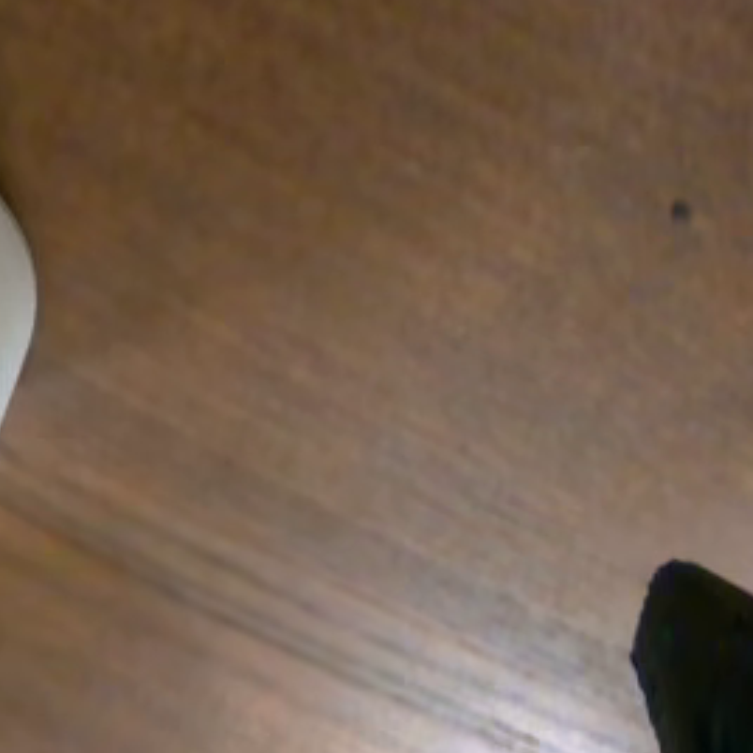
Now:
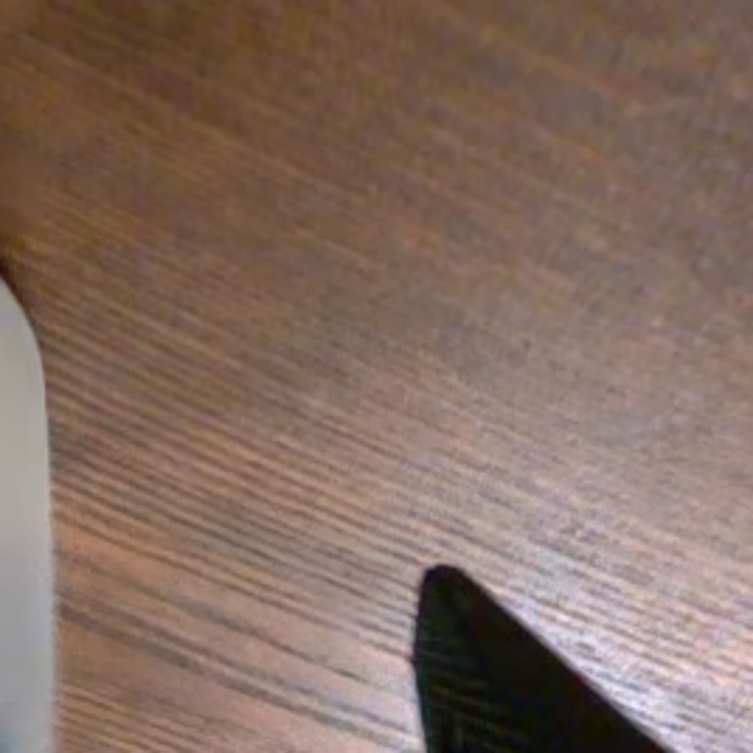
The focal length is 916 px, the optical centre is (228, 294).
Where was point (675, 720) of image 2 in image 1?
[579, 665]
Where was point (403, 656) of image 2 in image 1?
[357, 597]
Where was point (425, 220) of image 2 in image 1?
[393, 232]
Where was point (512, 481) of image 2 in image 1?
[452, 450]
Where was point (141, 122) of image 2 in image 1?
[177, 141]
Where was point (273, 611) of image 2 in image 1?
[252, 552]
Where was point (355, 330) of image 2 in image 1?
[333, 317]
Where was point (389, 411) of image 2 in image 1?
[356, 385]
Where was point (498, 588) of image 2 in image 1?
[438, 541]
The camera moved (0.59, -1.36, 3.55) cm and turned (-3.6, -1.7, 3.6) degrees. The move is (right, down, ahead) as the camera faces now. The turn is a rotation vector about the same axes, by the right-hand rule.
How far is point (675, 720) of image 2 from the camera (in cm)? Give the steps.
Match in image 1: (579, 665)
Lens distortion: small
Corrected for the turn = (579, 665) rotated by (3.6, 1.7, -3.6) degrees = (623, 581)
Shift in y = 581 - 720 = -139 px
Pixels from centre = 581 - 294 = 287 px
Depth = (focal length · move down - pixels from centre · move ahead) / shift = (916 · (-1.36) - 287 · 3.55) / (-139) = (-1245.76 - 1018.85) / (-139) = -2264.61 / (-139) = 16.3 cm
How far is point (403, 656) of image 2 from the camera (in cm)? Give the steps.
Match in image 1: (357, 597)
Lens distortion: small
Corrected for the turn = (357, 597) rotated by (3.6, 1.7, -3.6) degrees = (399, 526)
Shift in y = 526 - 656 = -130 px
Pixels from centre = 526 - 294 = 232 px
Depth = (focal length · move down - pixels from centre · move ahead) / shift = (916 · (-1.36) - 232 · 3.55) / (-130) = (-1245.76 - 823.6) / (-130) = -2069.36 / (-130) = 15.9 cm
